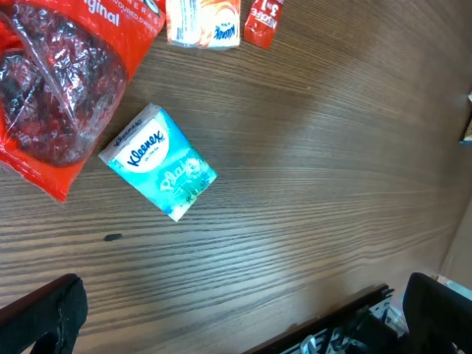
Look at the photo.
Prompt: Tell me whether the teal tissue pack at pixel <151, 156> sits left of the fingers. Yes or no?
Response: Yes

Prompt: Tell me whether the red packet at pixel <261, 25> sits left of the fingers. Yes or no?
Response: No

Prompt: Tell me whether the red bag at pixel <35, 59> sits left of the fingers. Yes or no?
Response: Yes

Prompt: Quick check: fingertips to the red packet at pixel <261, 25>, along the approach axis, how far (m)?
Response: Approximately 0.218 m

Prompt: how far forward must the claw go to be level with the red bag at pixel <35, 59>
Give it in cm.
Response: Approximately 7.5 cm

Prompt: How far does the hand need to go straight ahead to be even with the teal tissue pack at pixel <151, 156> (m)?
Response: Approximately 0.125 m

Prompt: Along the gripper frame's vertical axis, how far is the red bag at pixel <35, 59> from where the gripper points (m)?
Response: Up: 0.058 m

